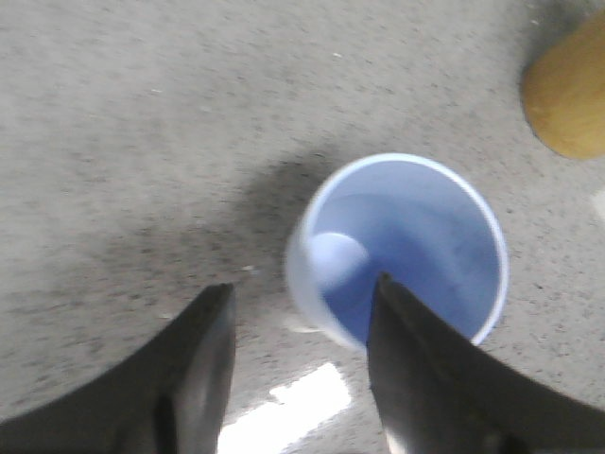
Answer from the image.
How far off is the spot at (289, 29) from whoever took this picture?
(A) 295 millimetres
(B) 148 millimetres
(A) 295 millimetres
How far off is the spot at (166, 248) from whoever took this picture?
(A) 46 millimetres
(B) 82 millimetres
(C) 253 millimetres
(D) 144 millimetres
(C) 253 millimetres
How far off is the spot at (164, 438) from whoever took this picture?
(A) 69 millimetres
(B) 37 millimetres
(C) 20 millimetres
(A) 69 millimetres
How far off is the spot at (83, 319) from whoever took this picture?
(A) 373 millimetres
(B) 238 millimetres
(B) 238 millimetres
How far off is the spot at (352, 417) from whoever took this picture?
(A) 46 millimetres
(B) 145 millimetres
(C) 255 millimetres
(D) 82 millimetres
(C) 255 millimetres
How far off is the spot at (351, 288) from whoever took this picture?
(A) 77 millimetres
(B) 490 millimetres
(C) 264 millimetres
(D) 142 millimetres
(C) 264 millimetres
